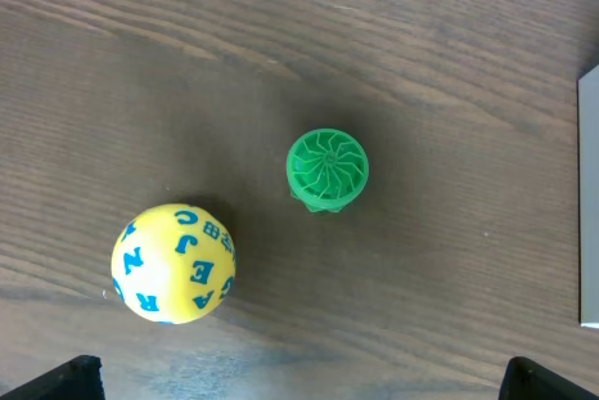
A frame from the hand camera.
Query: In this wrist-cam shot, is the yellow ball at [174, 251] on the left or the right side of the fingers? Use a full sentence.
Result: To bring the tool in line with the yellow ball at [174, 251], nudge it left.
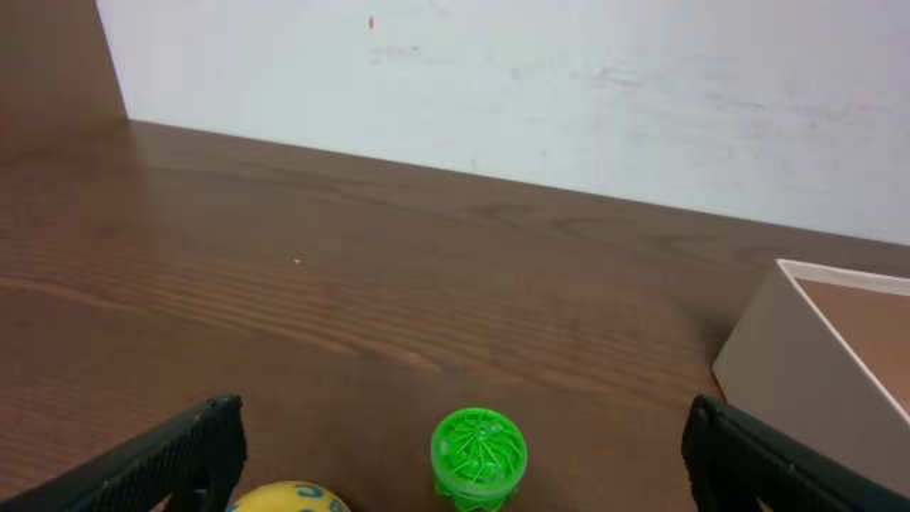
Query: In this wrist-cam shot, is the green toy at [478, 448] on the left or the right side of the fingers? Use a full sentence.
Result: To bring the tool in line with the green toy at [478, 448], nudge it right.
